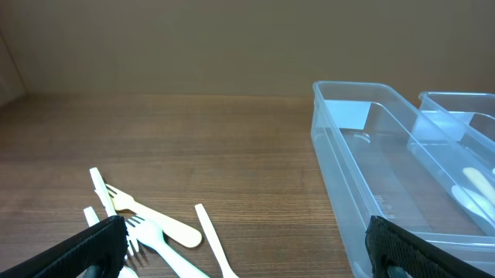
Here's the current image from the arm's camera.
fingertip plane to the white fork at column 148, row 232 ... 12.5 centimetres.
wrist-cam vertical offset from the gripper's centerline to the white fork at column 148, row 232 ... Down: 13.5 centimetres.
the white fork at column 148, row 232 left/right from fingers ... Left: 10.5 centimetres.
